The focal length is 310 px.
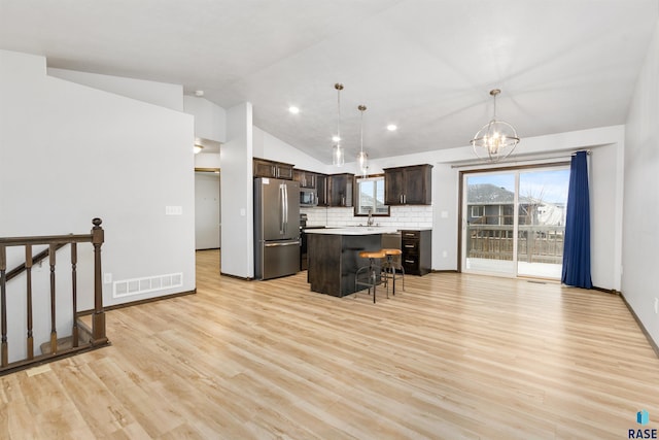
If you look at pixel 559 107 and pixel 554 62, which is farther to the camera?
pixel 559 107

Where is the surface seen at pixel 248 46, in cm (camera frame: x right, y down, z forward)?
(-94, -201, 356)

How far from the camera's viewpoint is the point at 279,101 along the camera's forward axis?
202 inches

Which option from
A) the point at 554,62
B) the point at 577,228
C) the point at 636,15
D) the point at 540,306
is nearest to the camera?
the point at 636,15

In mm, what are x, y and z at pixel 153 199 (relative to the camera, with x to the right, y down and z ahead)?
(-2356, -276, 4098)

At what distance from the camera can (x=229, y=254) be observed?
5.73 m

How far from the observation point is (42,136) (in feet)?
10.5

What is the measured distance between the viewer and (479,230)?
20.5 feet

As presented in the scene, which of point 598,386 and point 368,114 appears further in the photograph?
point 368,114

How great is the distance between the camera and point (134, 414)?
1.80m

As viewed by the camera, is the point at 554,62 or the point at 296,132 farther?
the point at 296,132

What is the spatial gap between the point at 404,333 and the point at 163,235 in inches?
133

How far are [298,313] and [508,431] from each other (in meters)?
2.40

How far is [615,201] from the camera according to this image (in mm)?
4609

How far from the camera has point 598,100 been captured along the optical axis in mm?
3990

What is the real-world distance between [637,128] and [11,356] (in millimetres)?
7165

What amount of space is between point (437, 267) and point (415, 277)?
2.63ft

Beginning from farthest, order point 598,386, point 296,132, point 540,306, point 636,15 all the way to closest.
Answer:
point 296,132
point 540,306
point 636,15
point 598,386

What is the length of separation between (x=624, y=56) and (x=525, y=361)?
3292 millimetres

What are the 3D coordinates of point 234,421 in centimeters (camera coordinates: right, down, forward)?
(-54, 115, 174)

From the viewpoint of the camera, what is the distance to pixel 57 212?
3316mm

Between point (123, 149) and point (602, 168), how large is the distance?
692 cm

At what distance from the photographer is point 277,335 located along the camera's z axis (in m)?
2.98
